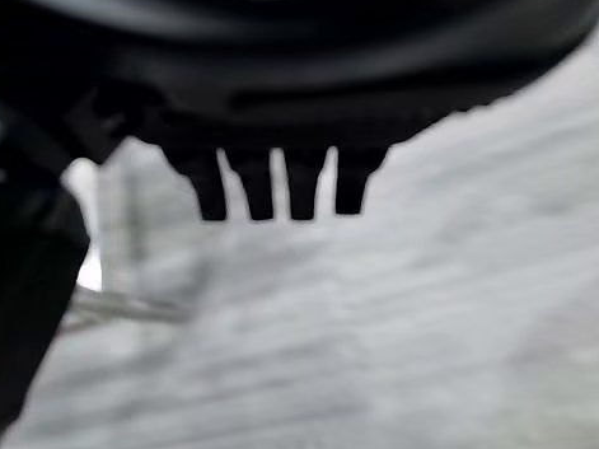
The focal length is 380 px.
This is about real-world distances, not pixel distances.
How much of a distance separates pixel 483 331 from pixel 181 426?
19.55 inches

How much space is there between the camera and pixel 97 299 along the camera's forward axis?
51.0cm

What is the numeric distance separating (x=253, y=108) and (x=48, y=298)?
0.059 meters

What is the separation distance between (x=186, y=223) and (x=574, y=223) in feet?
1.971

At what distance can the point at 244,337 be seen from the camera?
24.63 inches

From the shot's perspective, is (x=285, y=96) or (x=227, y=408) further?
(x=227, y=408)

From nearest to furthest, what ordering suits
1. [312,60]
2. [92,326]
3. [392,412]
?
[312,60] → [392,412] → [92,326]

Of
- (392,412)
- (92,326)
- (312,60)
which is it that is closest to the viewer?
(312,60)

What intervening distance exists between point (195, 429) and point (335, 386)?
0.255 metres

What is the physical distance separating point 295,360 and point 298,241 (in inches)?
7.25

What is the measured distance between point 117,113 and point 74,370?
846 mm

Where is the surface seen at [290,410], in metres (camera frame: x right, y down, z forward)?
(-0.014, 0.277, 0.574)

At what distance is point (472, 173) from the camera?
21.33 inches

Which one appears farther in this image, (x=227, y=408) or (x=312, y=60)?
(x=227, y=408)

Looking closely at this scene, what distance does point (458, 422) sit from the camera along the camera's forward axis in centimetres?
49.1

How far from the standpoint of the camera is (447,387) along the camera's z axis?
0.504 meters

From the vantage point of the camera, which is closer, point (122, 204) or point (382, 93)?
point (382, 93)

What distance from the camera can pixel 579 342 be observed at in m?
0.465

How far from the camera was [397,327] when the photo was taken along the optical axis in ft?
1.767

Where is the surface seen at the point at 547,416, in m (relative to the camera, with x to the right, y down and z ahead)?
(0.294, 0.228, 0.462)

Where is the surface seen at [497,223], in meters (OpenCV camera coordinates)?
(0.265, -0.002, 0.519)

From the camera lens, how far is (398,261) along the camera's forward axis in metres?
0.555

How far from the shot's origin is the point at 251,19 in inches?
2.02
